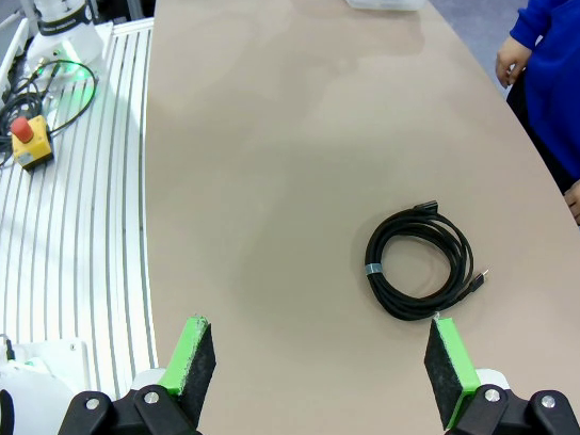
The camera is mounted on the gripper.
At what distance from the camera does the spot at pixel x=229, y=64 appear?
58.6 cm.

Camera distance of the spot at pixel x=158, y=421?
7.9 cm.

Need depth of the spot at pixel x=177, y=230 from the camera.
43.7 cm.

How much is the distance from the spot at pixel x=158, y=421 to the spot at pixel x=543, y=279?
50.5 cm.

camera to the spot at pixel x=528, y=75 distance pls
67.7 cm.

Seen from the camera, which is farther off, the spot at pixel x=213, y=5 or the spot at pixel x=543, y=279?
The spot at pixel x=213, y=5.

